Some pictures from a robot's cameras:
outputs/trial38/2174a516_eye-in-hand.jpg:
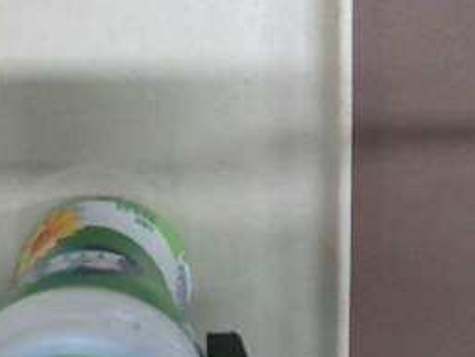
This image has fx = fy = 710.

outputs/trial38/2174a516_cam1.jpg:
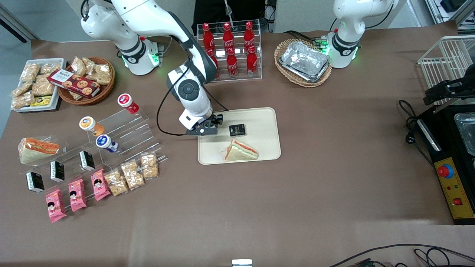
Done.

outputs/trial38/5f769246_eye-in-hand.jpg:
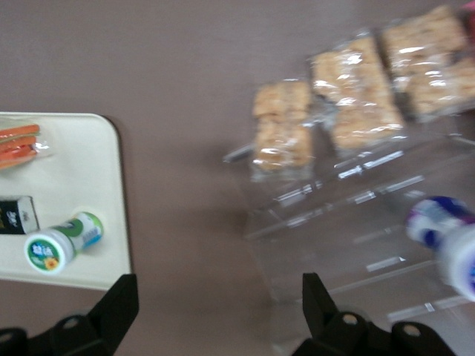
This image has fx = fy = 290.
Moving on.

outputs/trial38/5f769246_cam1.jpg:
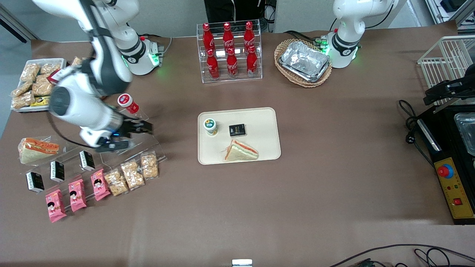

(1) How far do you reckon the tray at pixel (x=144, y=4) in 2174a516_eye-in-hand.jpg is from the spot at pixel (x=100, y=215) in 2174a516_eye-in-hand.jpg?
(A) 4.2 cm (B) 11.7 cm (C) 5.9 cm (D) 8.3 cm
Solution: C
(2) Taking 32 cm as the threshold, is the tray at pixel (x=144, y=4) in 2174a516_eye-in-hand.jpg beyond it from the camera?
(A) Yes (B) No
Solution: B
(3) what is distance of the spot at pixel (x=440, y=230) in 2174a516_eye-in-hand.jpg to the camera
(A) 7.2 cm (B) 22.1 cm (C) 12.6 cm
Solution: B
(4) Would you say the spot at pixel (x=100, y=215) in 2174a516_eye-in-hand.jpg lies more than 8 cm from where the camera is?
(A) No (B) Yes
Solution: B
